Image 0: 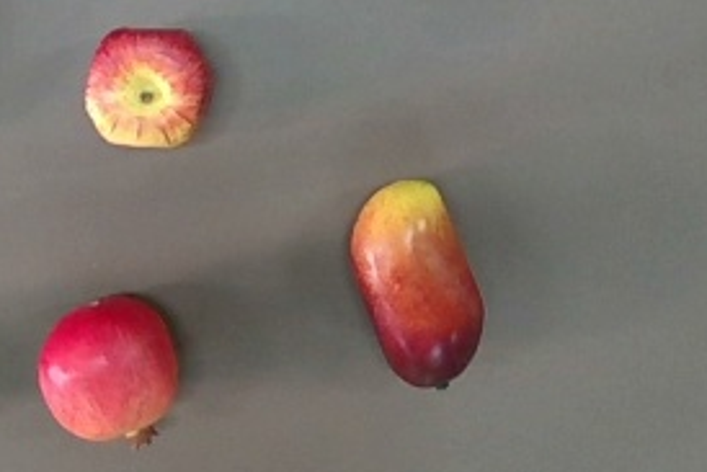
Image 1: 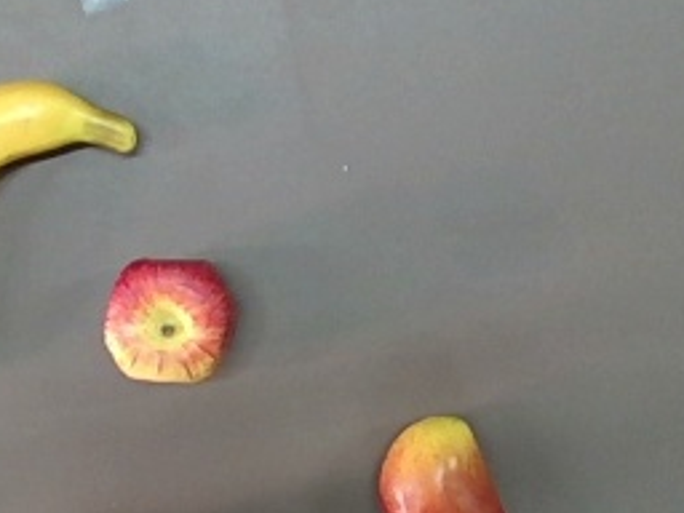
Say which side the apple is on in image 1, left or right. Left
